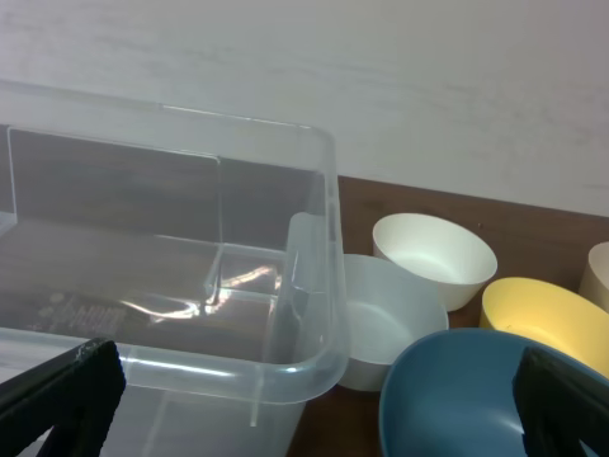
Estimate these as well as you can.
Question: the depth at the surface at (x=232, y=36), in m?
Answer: 0.506

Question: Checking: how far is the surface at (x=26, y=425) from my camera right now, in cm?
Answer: 6.8

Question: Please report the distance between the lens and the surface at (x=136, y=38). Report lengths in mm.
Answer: 516

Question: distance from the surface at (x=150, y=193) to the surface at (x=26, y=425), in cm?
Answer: 32.7

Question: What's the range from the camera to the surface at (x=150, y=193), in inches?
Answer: 14.7

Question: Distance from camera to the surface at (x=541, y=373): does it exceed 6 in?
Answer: no

